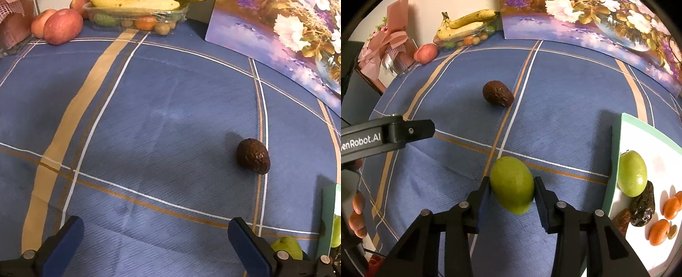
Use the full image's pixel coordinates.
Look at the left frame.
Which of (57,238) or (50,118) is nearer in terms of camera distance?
(57,238)

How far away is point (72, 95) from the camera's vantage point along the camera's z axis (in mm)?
186

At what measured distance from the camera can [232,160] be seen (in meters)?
0.18

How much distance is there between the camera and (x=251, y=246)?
0.07m

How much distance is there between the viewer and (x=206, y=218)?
0.485ft

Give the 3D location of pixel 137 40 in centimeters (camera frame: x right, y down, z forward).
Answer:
(-5.0, -16.6, 25.5)

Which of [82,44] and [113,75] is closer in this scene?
[113,75]

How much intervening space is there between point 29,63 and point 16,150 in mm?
177

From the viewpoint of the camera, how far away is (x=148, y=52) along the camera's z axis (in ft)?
0.79

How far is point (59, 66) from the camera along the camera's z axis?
0.21 m

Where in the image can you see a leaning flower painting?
[303,34]

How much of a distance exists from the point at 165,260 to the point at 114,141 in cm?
12.4

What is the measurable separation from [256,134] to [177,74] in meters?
0.13

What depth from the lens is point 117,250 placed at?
0.12 m

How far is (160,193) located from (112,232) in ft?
0.18

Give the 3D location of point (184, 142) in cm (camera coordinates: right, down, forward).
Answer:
(1.4, 0.4, 17.8)

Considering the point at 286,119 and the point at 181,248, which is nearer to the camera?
the point at 181,248

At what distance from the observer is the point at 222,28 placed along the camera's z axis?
0.26 meters
